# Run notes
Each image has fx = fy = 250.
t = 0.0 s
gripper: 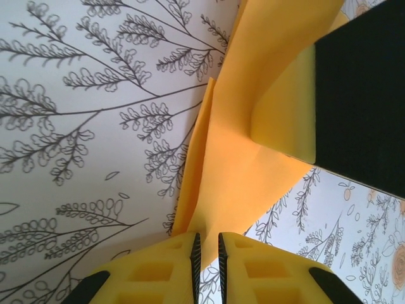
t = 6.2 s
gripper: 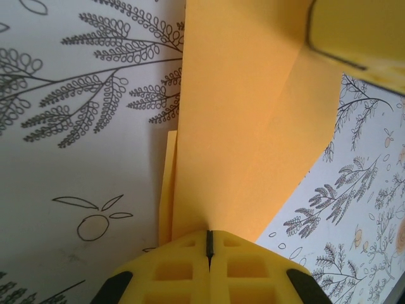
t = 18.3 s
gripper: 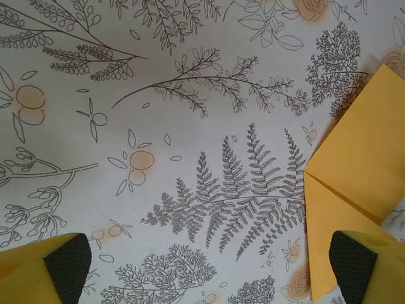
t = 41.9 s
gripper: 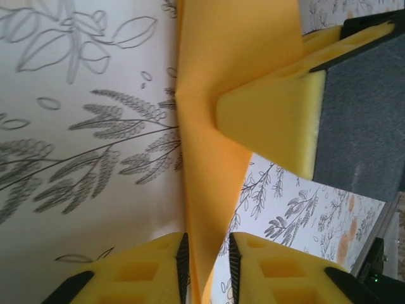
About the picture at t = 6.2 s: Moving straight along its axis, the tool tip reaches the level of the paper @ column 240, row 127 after 0.02m.
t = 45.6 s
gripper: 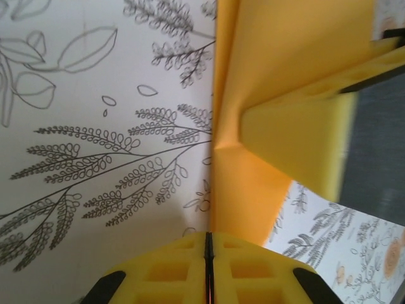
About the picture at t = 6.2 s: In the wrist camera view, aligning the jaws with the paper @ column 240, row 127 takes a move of 0.01m to the right and 0.04m up.
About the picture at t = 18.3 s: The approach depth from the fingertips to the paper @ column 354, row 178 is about 0.12m.
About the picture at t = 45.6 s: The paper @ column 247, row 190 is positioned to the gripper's right.
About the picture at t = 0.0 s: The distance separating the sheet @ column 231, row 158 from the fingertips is 0.03m.
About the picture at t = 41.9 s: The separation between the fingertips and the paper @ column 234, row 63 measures 0.07m.
